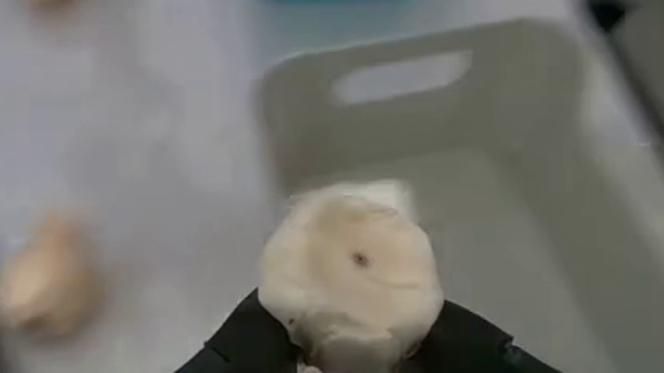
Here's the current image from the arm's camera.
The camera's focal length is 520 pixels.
The nearer to the camera, of the grey bin seen at x=550, y=167 and pixel x=642, y=12, is the grey bin seen at x=550, y=167.
In the real scene, pixel x=558, y=260 and the grey bin seen at x=550, y=167 are separated by 0.045m, point to point.
In camera coordinates, pixel x=404, y=57 has a depth of 0.218m.
Along the optical axis, pixel x=201, y=63 is offset behind pixel x=558, y=260 by 0.050m.
Taking depth into account, pixel x=642, y=12 and pixel x=201, y=63 are 1.851m apart.
Looking through the camera, pixel x=621, y=152 is about 0.298m away.
The range from the camera to pixel x=411, y=204 is 0.263m.
